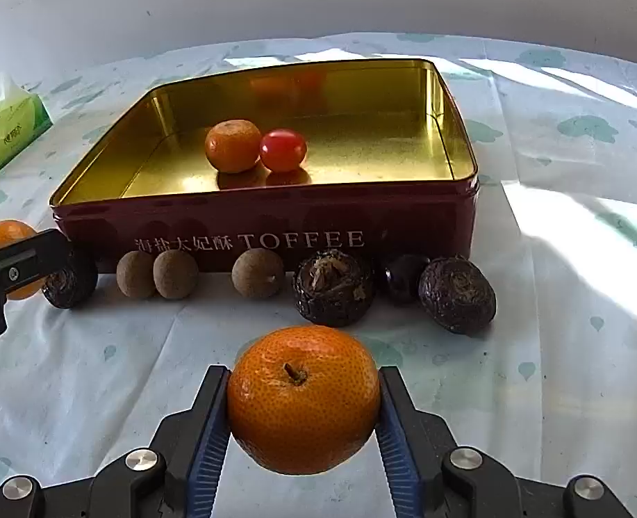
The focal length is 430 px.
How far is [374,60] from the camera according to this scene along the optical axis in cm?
30.5

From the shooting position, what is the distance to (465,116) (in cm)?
32.4

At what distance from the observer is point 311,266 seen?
0.19 m

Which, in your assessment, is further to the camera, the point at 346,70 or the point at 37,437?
the point at 346,70

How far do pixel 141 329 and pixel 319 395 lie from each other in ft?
0.45

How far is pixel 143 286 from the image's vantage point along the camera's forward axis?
0.21 m

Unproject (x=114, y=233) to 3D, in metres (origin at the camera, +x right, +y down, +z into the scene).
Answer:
(-0.111, -0.014, 0.215)

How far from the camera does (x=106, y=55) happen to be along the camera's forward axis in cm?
78.2

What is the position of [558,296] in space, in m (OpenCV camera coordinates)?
(0.117, 0.018, 0.184)

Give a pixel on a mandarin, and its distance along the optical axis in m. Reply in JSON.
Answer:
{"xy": [303, 398], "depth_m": 0.095}

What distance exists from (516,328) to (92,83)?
26.67 inches

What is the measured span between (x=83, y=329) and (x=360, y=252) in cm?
15.2

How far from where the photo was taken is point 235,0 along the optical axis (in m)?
0.64

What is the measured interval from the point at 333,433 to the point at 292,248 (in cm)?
12.4

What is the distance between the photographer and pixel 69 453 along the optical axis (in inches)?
5.97

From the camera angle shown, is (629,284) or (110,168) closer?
(629,284)

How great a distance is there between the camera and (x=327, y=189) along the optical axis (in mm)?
184

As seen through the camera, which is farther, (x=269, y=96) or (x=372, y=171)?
(x=269, y=96)

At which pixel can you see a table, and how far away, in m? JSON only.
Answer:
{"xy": [617, 283], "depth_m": 0.184}
